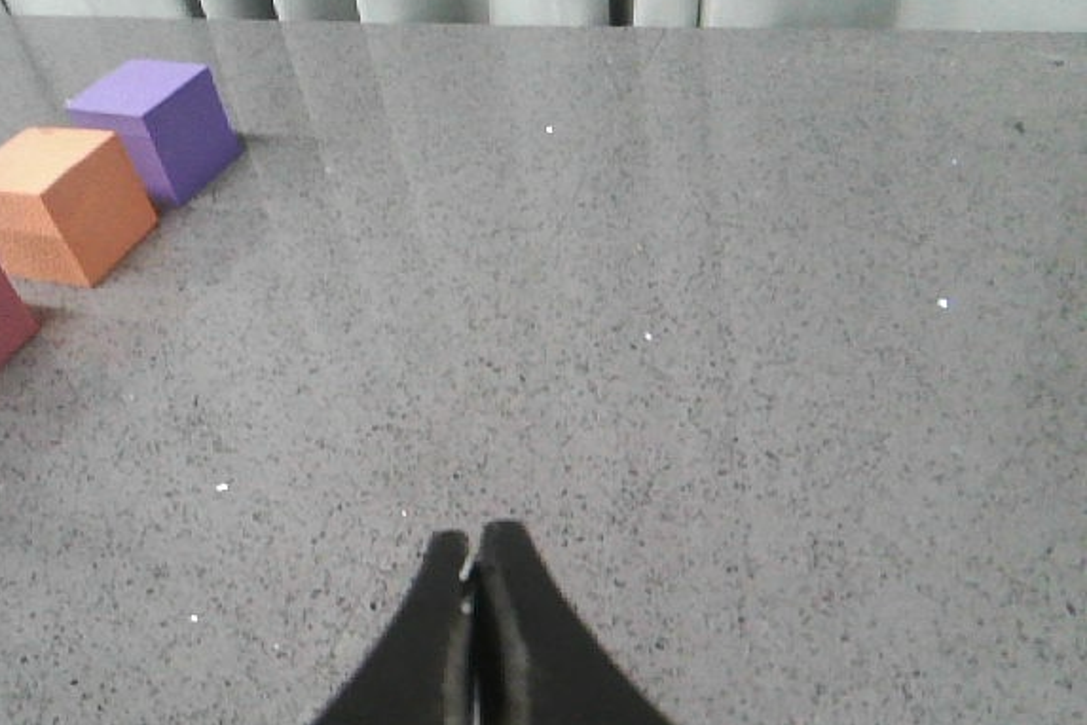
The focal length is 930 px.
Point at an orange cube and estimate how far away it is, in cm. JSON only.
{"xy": [59, 207], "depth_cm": 46.8}
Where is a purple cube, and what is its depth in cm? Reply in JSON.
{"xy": [162, 107], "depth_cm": 51.4}
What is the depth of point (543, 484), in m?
0.350
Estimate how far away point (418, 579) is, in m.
0.099
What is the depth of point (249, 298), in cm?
46.6
